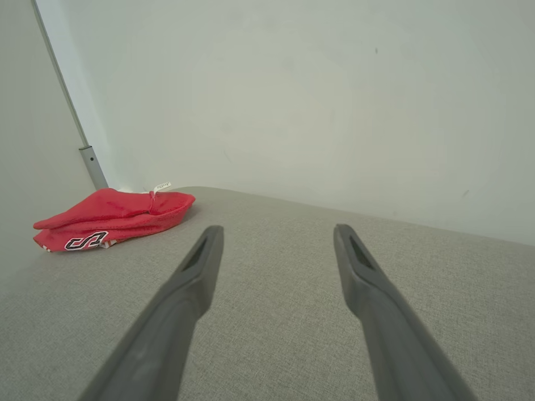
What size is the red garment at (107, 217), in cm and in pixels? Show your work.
Actual span ~ 25.0 cm
Edge pixels: (34, 239), (185, 194)
Span in pixels = sqrt((185 - 34)**2 + (239 - 194)**2) = 158 px
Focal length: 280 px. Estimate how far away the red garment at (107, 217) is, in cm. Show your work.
Distance from the camera = focal length * actual span / span in pixels = 280 * 25.0 / 158 = 44.3 cm
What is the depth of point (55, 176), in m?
0.917
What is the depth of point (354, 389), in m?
0.203
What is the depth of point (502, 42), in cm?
38.7
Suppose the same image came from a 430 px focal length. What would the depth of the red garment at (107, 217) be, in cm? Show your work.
Distance from the camera = focal length * actual span / span in pixels = 430 * 25.0 / 158 = 68.0 cm
